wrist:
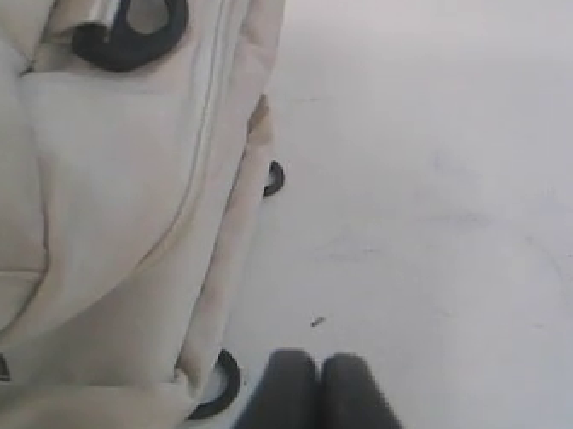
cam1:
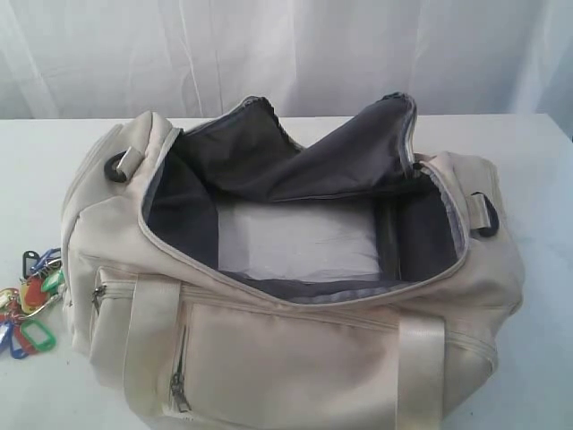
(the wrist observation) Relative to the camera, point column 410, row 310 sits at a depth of 37.5 centimetres.
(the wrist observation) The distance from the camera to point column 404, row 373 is 34.6 centimetres.
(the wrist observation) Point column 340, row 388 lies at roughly 10.3 centimetres from the camera.
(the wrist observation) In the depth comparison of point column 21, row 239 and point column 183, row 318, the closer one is point column 21, row 239.
